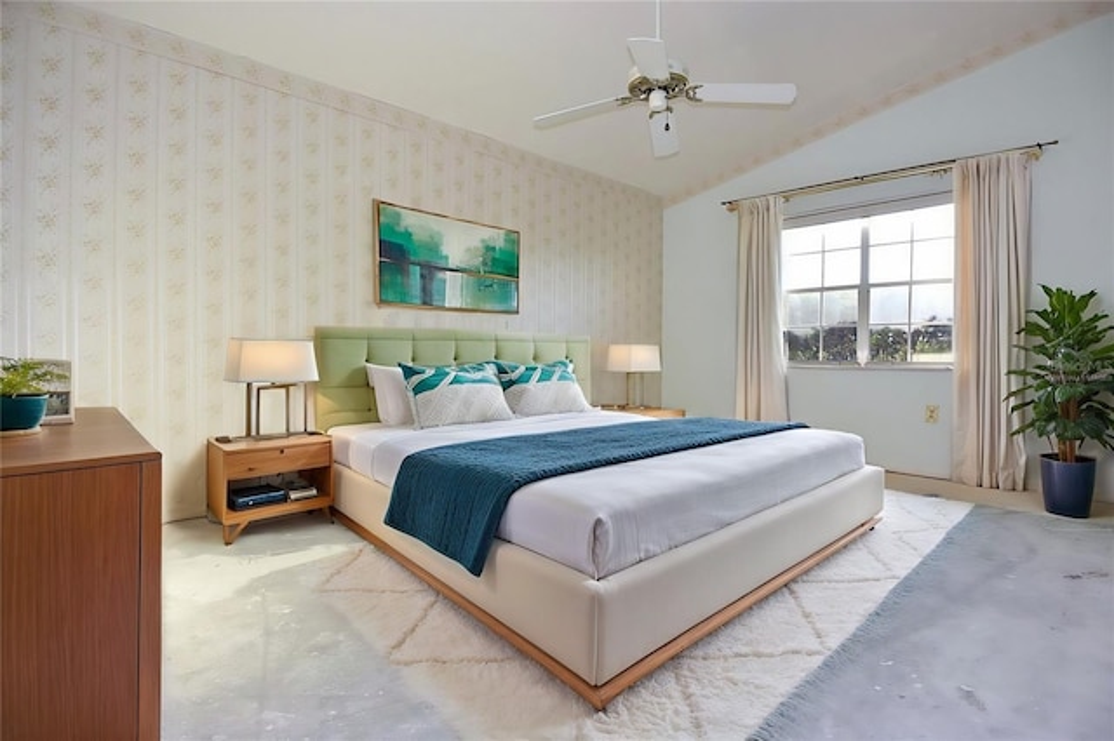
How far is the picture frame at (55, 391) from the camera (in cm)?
179.5
